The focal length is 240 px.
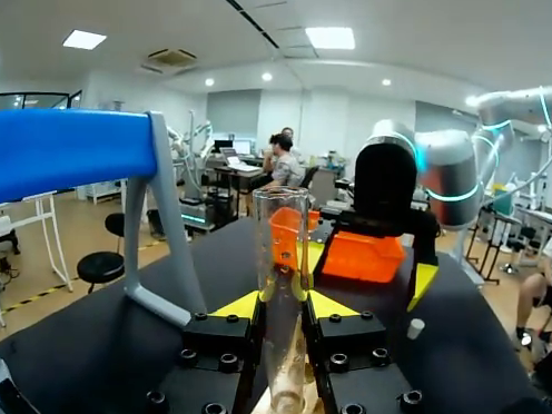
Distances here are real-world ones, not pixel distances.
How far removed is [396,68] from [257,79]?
2.885 meters

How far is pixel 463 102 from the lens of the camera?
338.9cm

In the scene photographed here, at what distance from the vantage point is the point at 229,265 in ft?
1.514

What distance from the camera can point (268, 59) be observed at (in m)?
3.508

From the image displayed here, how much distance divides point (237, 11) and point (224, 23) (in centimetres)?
36.9

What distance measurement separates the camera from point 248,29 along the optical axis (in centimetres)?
246.5

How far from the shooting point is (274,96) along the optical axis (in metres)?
5.308

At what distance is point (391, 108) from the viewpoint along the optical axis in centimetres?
449.7

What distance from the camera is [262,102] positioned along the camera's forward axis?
213.69 inches

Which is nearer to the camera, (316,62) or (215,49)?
(215,49)

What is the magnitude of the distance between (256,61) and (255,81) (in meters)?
1.190

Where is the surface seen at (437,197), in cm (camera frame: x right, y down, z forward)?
(27.5, -1.6, 33.5)

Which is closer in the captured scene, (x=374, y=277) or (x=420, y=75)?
(x=374, y=277)

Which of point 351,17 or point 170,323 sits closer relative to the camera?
point 170,323

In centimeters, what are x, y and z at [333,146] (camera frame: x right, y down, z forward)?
(127.0, -134.9, 503.4)

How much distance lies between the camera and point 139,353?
0.688ft

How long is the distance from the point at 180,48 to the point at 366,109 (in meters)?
3.964
